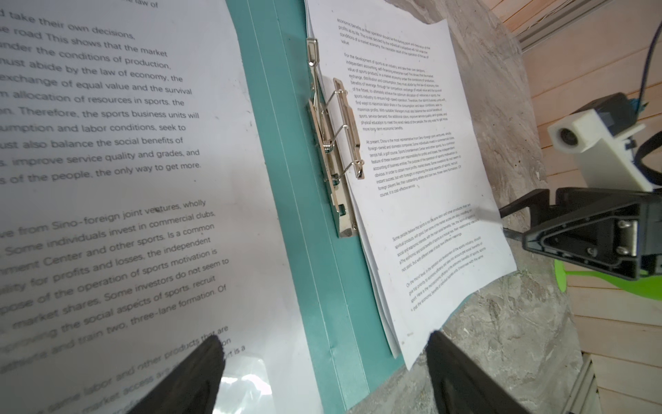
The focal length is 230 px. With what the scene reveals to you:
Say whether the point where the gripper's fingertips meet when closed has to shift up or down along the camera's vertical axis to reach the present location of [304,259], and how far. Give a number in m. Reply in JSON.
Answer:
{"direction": "up", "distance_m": 0.021}

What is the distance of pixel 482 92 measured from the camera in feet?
1.251

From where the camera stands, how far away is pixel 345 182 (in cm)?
18.0

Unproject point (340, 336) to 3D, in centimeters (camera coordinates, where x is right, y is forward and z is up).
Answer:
(1.0, 16.1, -8.1)

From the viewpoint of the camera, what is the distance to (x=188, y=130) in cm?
12.7

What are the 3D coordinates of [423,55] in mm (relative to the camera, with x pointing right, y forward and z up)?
(119, 280, 177)

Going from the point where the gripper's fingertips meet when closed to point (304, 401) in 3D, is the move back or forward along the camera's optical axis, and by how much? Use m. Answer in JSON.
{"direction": "forward", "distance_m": 0.047}

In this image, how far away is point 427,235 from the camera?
232 millimetres

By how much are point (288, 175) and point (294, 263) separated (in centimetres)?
5.5

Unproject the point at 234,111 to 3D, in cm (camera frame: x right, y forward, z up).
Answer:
(-5.6, 14.2, 5.8)

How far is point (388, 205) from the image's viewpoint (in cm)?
20.6

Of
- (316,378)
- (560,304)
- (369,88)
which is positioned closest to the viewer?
(316,378)

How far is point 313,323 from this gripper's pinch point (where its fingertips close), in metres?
0.060

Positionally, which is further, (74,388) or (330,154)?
(330,154)

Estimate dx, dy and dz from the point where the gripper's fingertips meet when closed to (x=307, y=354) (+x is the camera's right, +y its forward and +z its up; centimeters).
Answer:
(-1.0, 5.2, -3.3)

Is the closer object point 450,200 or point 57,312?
point 57,312

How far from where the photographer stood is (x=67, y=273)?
0.095m

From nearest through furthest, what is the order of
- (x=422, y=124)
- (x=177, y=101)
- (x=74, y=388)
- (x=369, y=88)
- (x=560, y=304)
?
(x=74, y=388), (x=177, y=101), (x=369, y=88), (x=422, y=124), (x=560, y=304)

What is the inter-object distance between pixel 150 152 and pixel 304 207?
0.089 meters

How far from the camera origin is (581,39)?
1.703 ft

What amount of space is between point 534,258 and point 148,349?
0.548m

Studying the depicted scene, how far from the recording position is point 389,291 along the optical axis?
0.191 metres

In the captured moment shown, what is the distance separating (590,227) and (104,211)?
0.354m

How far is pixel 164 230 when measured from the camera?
0.377 feet

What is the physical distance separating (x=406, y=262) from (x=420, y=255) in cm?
2.2

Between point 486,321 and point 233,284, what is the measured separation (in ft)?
1.005

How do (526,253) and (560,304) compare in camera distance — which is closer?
(526,253)
